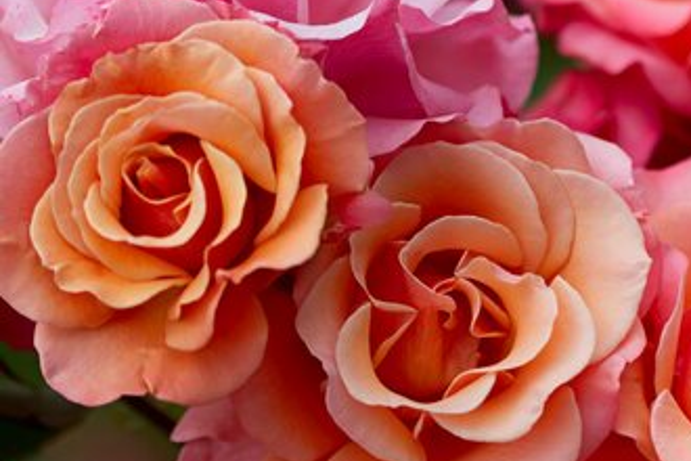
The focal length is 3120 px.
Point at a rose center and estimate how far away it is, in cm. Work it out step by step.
Position in the image: (440, 332)
Edges: (398, 392), (474, 281)
Apparent size = √((474 - 398)² + (392 - 281)²) = 135 px
Actual size ≈ 2.3 cm
Depth = focal length · actual size / apparent size = 3120 · 2.3 / 135 = 53.2 cm
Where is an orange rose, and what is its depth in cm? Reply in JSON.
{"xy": [438, 353], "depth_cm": 53.7}
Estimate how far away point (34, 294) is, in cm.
51.0
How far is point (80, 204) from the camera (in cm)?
51.1
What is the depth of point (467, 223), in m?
0.539
